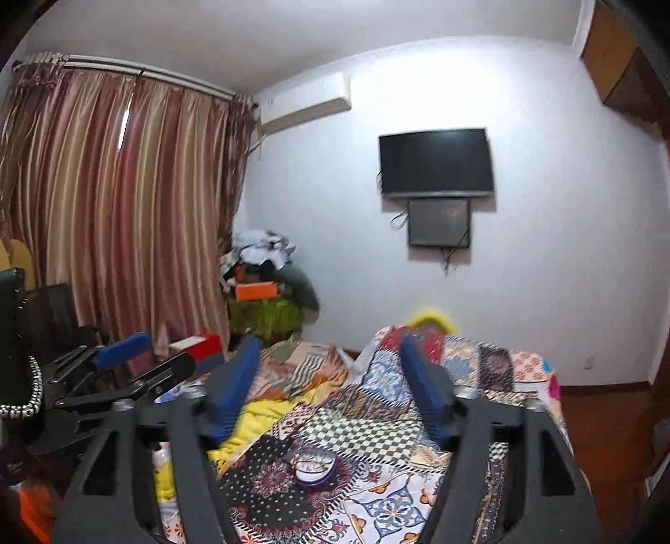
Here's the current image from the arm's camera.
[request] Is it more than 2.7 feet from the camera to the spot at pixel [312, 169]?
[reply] Yes
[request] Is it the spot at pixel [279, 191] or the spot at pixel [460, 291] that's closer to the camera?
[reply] The spot at pixel [460, 291]
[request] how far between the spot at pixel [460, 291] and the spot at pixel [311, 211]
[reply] 4.0 feet
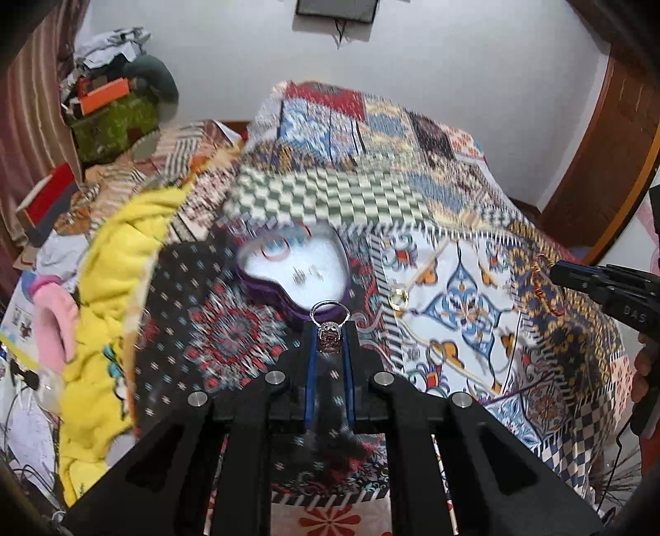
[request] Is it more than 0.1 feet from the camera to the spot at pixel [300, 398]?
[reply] Yes
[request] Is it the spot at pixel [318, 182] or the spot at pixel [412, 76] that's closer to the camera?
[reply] The spot at pixel [318, 182]
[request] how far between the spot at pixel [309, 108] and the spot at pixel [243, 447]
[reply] 2.2 feet
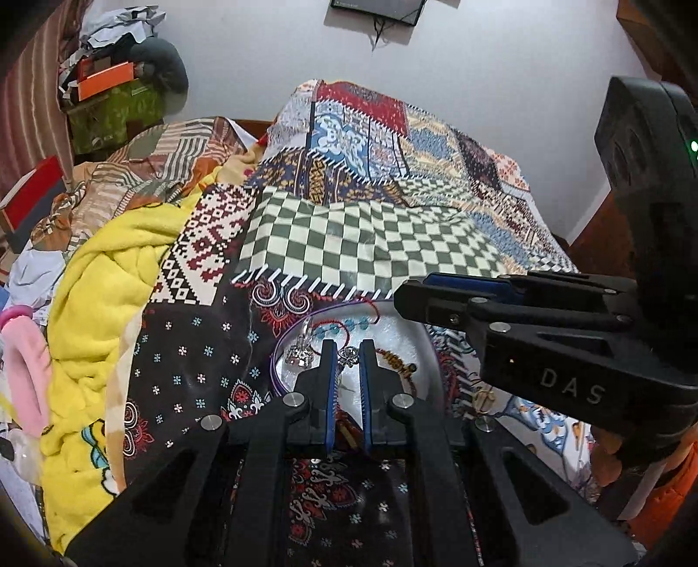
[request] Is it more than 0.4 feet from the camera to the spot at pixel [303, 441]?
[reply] No
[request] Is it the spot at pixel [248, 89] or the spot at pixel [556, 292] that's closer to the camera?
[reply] The spot at pixel [556, 292]
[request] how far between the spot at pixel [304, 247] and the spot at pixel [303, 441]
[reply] 0.5 feet
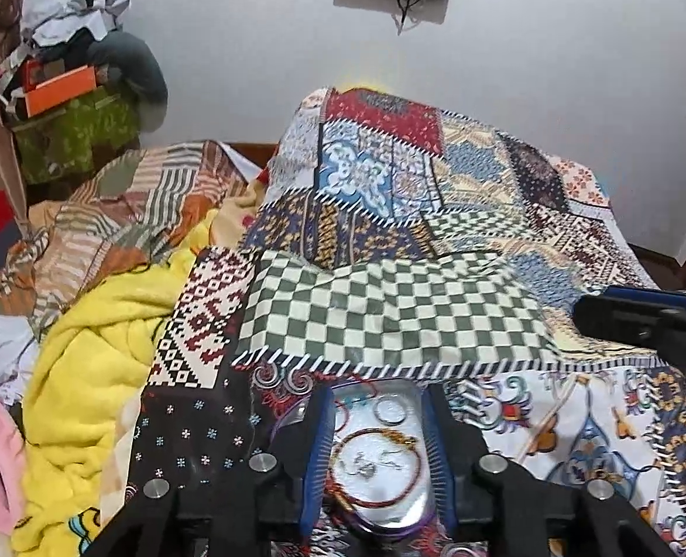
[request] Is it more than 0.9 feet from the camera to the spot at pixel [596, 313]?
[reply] No
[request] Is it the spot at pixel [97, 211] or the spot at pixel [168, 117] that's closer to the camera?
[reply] The spot at pixel [97, 211]
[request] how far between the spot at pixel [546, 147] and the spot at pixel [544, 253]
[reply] 4.2 feet
